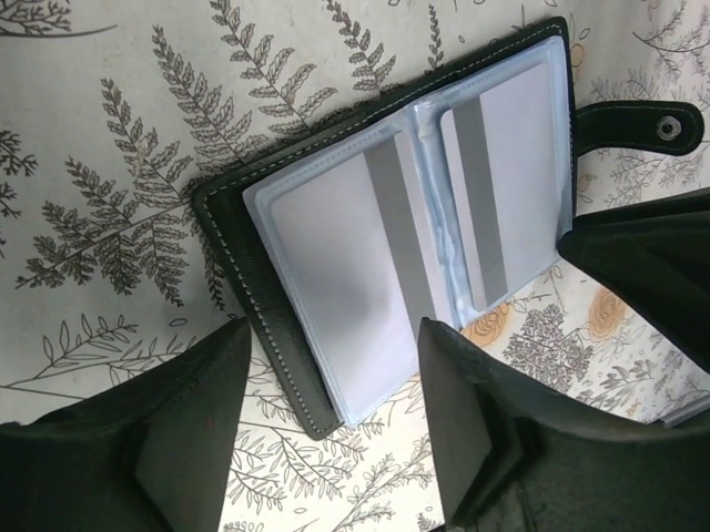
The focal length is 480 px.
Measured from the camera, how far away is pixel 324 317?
0.157m

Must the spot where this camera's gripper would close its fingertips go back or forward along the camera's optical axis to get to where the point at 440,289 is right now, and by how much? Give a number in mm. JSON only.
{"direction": "forward", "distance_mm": 36}

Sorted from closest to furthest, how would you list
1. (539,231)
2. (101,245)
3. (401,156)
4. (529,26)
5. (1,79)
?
(1,79) → (101,245) → (401,156) → (529,26) → (539,231)

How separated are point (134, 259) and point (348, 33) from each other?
90 millimetres

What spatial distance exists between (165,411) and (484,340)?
171 mm

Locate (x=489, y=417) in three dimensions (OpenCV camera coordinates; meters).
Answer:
(0.023, 0.026, 0.081)

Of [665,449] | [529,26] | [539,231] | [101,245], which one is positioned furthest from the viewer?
[539,231]

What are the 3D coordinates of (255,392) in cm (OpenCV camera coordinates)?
(-3.4, 4.3, 16.0)

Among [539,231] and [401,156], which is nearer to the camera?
[401,156]

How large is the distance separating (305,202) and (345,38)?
0.051 meters

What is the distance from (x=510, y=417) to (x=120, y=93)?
11.2 cm

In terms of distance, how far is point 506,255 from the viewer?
20.1cm

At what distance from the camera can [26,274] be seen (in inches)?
4.48

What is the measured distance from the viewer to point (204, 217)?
0.130 meters

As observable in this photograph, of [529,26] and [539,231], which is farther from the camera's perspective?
[539,231]

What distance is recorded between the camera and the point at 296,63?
5.37 inches

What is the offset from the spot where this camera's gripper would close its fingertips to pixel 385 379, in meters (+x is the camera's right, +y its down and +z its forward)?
(0.018, 0.023, 0.033)

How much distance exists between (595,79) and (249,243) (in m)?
0.173

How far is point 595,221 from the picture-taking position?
213mm

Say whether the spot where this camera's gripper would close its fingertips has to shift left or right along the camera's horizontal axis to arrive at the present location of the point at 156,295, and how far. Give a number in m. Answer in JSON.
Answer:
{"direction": "left", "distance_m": 0.050}

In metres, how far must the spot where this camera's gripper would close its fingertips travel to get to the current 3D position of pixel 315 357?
0.016

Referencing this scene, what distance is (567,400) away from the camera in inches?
3.39

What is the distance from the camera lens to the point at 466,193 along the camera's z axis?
0.178m

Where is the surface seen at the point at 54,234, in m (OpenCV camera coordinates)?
(-0.074, -0.008, 0.115)

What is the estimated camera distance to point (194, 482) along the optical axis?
9.1 cm

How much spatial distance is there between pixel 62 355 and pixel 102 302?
0.017m
